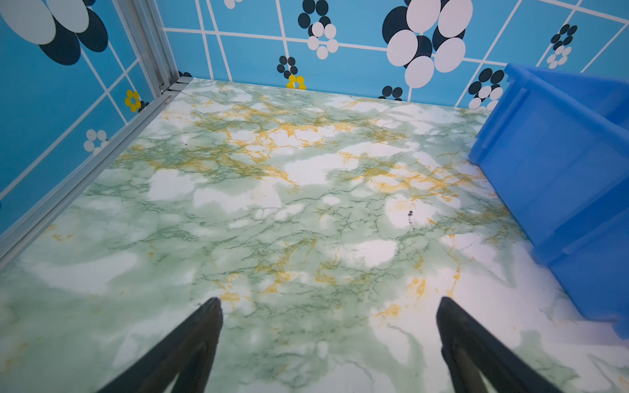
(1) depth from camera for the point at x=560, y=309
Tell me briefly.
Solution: 18.4 cm.
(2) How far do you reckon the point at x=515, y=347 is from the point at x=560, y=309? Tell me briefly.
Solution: Straight line: 6.3 cm.
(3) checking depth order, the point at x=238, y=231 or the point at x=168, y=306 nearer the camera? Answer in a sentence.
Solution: It's the point at x=168, y=306.
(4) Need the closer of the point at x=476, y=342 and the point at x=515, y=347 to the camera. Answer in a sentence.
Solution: The point at x=476, y=342 is the nearer one.
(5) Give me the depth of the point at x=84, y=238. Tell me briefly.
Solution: Approximately 17.4 cm.
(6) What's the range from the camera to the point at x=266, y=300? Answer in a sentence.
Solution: It's roughly 16.1 cm from the lens.
